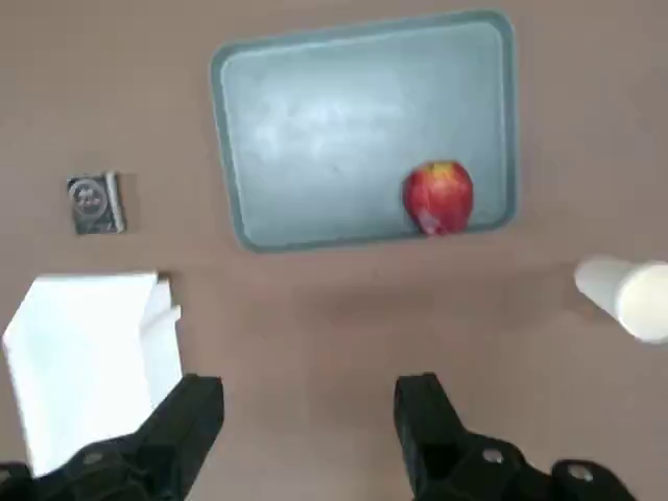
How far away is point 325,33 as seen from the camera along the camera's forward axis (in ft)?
1.524

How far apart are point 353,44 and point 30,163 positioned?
43.3 centimetres

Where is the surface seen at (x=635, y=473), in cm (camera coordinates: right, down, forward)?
(41.0, 30.1, 55.2)

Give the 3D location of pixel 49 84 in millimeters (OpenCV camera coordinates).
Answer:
(-354, -210, 492)

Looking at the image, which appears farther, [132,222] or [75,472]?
[132,222]

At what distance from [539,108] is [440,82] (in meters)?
0.118

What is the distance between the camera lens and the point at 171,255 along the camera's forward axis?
1.732 feet

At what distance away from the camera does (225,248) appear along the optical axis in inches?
20.56

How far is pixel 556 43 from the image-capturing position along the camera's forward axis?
0.454 m

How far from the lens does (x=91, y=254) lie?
0.533 meters

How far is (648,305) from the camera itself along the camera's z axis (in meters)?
0.379

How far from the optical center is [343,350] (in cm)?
53.9

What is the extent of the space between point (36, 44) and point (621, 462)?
930 mm

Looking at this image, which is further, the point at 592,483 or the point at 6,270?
the point at 6,270

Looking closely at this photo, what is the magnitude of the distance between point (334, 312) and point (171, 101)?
13.05 inches

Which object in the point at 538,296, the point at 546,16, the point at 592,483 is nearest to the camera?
the point at 592,483

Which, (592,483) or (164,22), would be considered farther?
(164,22)

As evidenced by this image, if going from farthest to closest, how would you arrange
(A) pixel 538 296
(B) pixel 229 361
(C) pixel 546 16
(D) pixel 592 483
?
(B) pixel 229 361, (A) pixel 538 296, (C) pixel 546 16, (D) pixel 592 483

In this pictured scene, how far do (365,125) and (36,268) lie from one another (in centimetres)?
47.8

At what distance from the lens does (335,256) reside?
0.516 m

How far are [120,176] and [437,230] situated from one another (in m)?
0.402

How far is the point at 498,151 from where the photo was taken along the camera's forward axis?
480mm

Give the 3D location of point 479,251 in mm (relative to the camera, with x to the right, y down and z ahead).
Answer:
(178, -5, 504)
